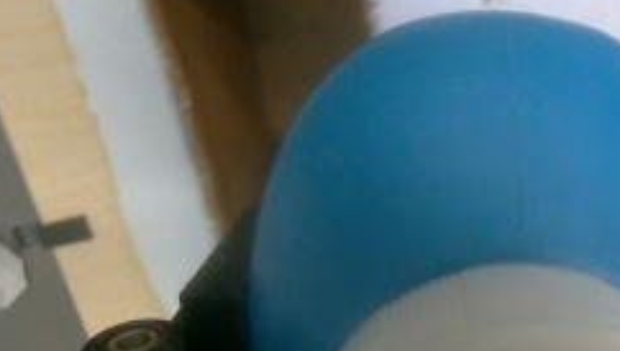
**please estimate depth for the surface at x=593, y=167
[cm]**
Around 7.3 cm

**From the camera, how far is the surface at x=613, y=257, in cm?**
Around 6.9 cm

**From where the camera stands, is the surface at x=349, y=236 or the surface at x=19, y=221 closer?**
The surface at x=349, y=236

**What distance is the surface at x=357, y=247 from the camera at, in cm?**
Around 7.8 cm

**Camera-to-surface at x=357, y=206 range, in cm?**
Around 8.0 cm

